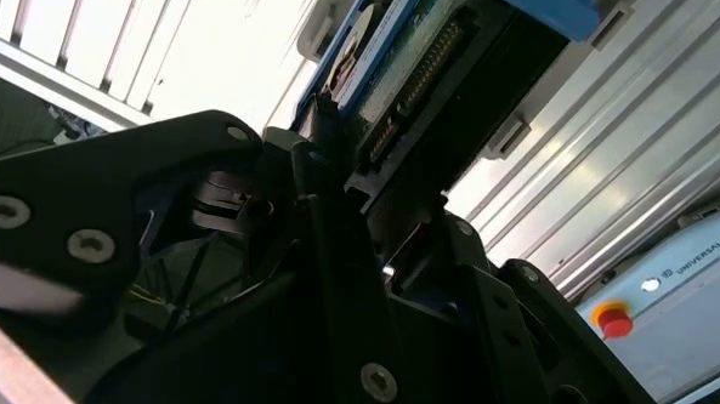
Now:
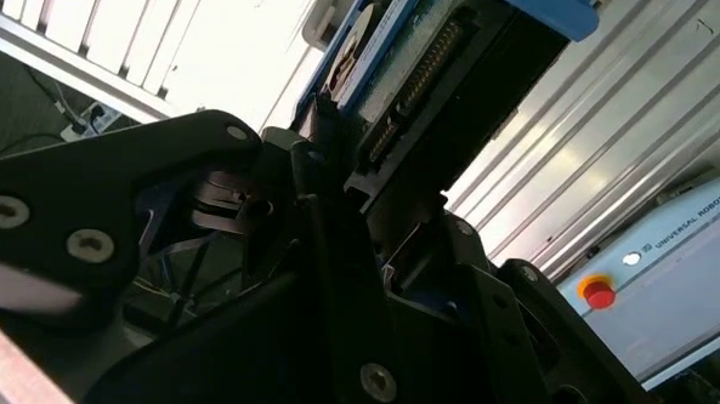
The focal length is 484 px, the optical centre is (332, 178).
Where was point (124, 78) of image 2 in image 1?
[106, 92]
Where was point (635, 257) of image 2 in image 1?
[654, 283]
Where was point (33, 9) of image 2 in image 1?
[6, 18]
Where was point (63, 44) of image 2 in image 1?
[40, 56]
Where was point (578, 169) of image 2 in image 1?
[595, 187]
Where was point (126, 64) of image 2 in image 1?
[108, 77]
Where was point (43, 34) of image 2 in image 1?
[17, 46]
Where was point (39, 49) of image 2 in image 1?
[14, 61]
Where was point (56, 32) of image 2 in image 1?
[31, 43]
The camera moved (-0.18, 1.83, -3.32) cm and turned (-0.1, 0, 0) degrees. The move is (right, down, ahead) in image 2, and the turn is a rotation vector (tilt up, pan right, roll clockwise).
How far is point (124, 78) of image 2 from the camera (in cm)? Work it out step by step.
In image 1: (106, 92)
Lens distortion: small
With the camera's turn undone = (106, 92) rotated by (0.1, 0, 0) degrees = (106, 91)
Parallax in x = 106 - 124 = -18 px
Pixels from centre = 106 - 332 = -226 px
Depth = (focal length × move right - pixels from centre × move ahead) / parallax = (484 × (-0.18) - (-226) × (-3.32)) / (-18) = (-87.12 - 750.32) / (-18) = -837.44 / (-18) = 46.5 cm
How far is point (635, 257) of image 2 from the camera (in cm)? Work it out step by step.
In image 1: (654, 283)
Lens distortion: small
With the camera's turn undone = (654, 283) rotated by (0.1, 0, 0) degrees = (654, 282)
Parallax in y = 282 - 257 = 25 px
Pixels from centre = 282 - 178 = 104 px
Depth = (focal length × move down - pixels from centre × move ahead) / parallax = (484 × 1.83 - 104 × (-3.32)) / 25 = (885.72 - (-345.28)) / 25 = 1231 / 25 = 49.2 cm
